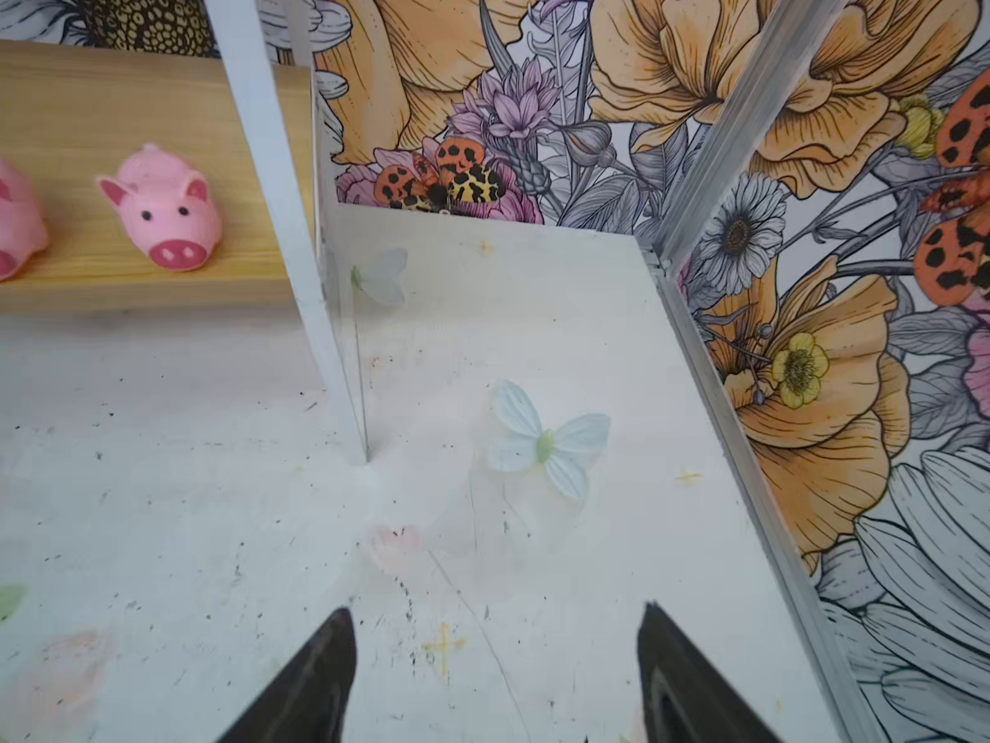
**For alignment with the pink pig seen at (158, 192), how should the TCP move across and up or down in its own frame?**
4.7 inches left, then 3.2 inches up.

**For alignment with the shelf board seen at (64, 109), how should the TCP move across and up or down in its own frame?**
8.5 inches left, then 4.4 inches up.

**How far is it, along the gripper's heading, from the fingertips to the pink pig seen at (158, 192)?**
Around 4.1 inches.

